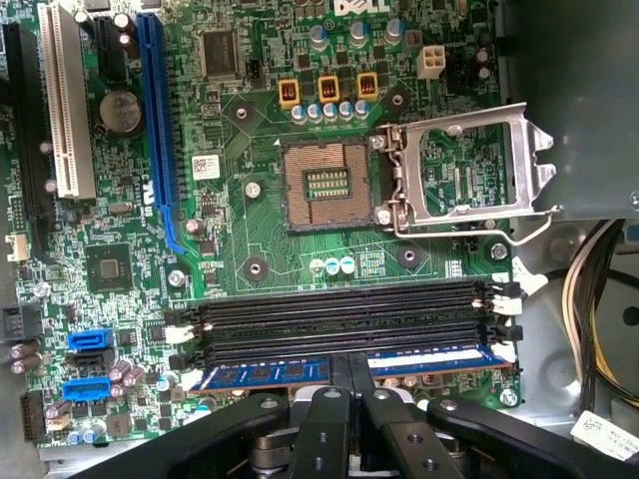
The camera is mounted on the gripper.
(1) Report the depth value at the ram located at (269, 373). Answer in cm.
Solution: Estimated at 17.5 centimetres.
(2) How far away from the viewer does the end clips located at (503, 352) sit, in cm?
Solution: Its depth is about 17.3 centimetres.
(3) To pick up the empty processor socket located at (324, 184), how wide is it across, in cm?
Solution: It measures about 3.9 centimetres.
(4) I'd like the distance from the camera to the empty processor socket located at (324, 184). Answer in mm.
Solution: 188 millimetres or so.
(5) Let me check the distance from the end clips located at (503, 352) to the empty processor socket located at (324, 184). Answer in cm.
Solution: 11.1 centimetres
